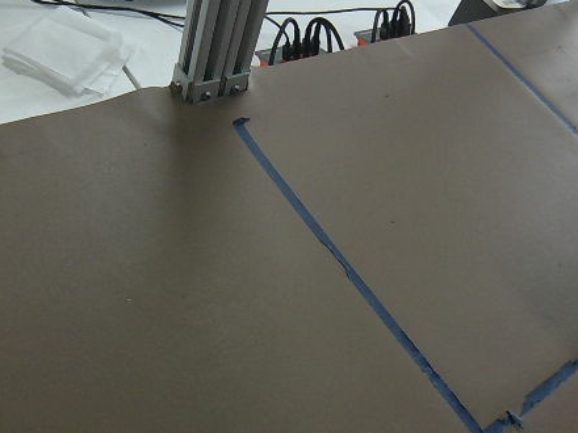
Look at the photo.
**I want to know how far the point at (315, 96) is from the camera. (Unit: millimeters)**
About 631 mm.

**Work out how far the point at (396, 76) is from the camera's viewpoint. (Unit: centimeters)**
About 69.4 cm.

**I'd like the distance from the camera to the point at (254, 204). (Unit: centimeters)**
About 51.9 cm.

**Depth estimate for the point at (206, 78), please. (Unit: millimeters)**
About 556 mm.

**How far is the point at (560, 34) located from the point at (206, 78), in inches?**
About 22.5 in.

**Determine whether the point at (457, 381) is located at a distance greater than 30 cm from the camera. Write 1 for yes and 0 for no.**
1

